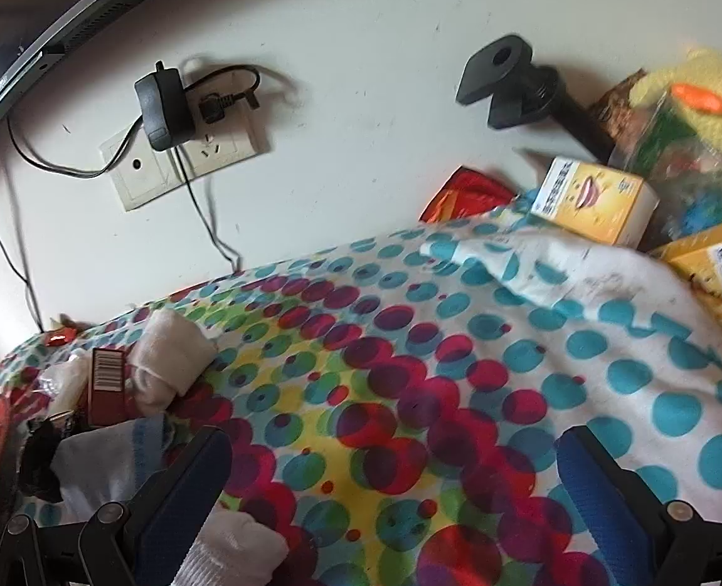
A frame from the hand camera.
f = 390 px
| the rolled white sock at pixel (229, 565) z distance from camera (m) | 0.106 |
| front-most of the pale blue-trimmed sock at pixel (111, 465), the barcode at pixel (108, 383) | pale blue-trimmed sock |
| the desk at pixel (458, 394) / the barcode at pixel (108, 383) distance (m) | 0.238 |
